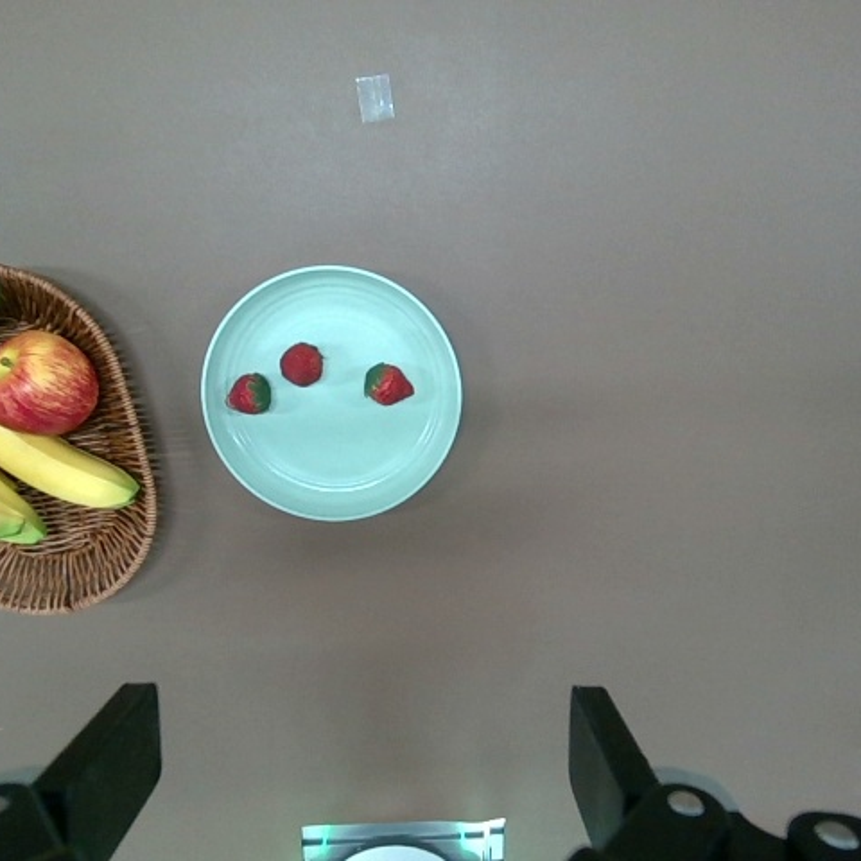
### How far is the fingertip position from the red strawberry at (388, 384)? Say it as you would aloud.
thirty-seven centimetres

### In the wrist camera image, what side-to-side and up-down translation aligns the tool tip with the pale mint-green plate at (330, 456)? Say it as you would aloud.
five centimetres left, one centimetre up

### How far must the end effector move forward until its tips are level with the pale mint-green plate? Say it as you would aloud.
forty centimetres

